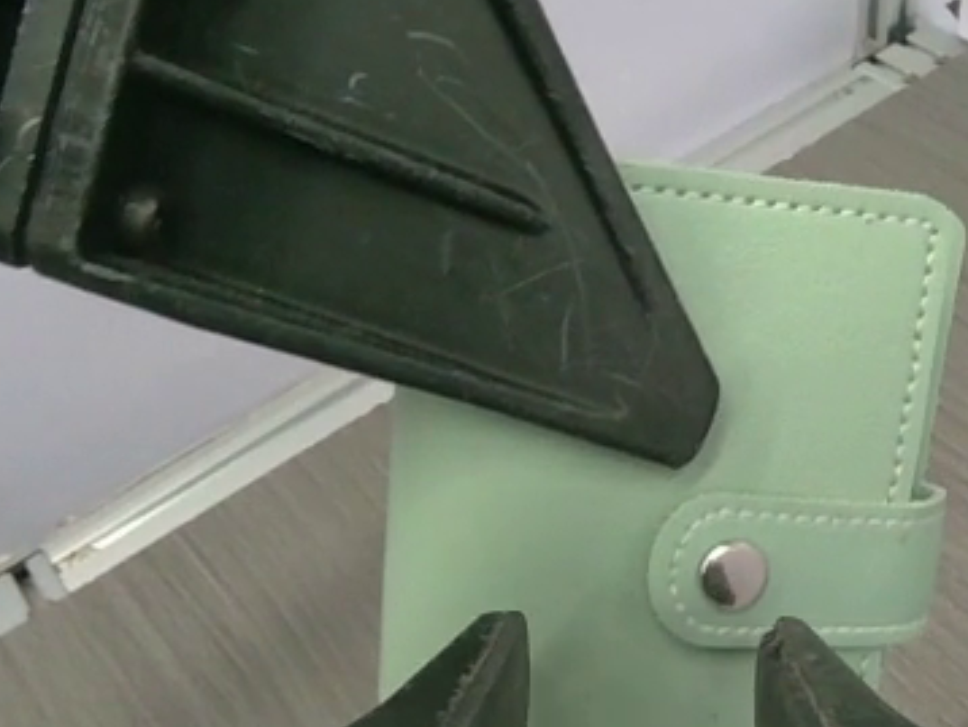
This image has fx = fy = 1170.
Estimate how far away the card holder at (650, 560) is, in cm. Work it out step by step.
Physical size ≈ 7.6 cm
Edge pixels: (390, 510), (940, 546)
Size in pixels = sqrt((940 - 390)^2 + (546 - 510)^2) = 551 px
Depth = focal length * physical size / size in pixels = 1170 * 7.6 / 551 = 16.1 cm
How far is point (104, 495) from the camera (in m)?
0.637
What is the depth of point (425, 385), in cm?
13.9
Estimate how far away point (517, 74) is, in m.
0.135
